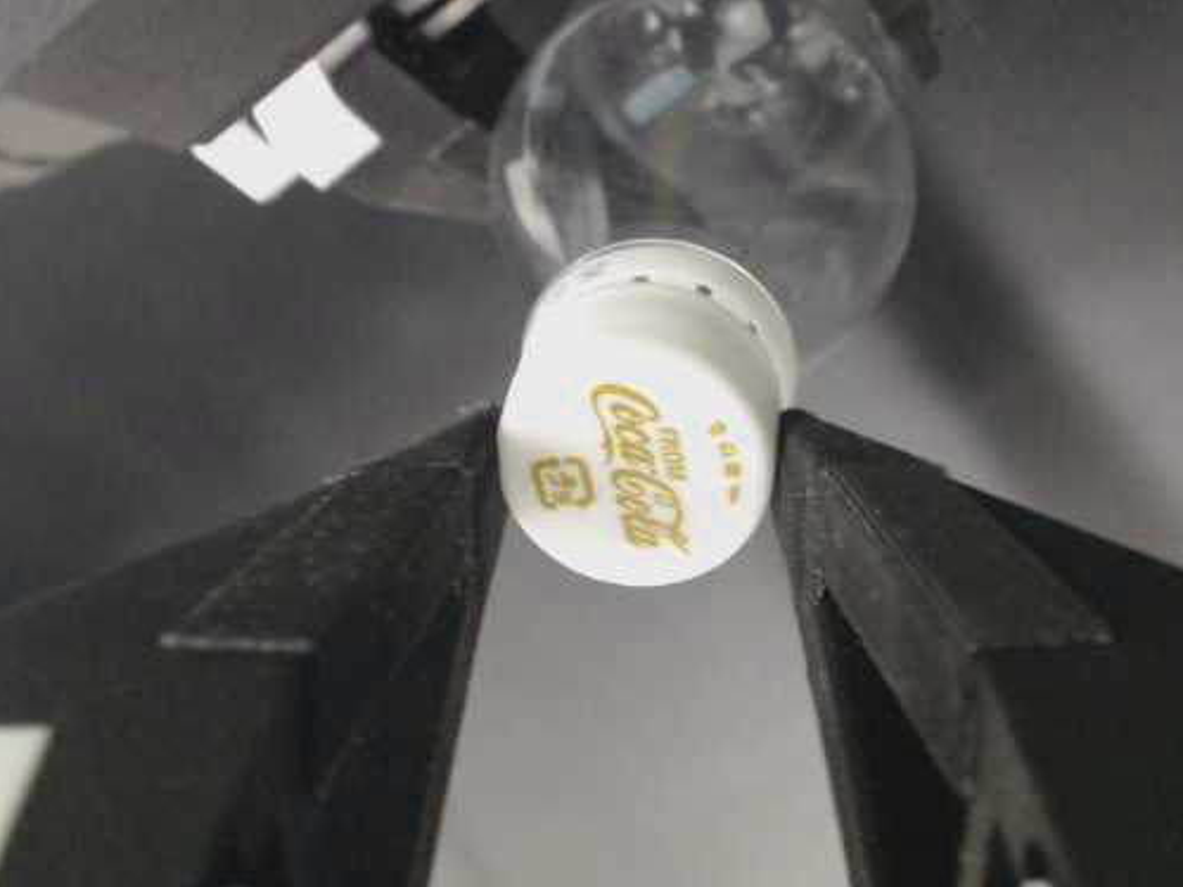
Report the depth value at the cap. 15.7 cm
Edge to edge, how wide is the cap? 2.8 cm
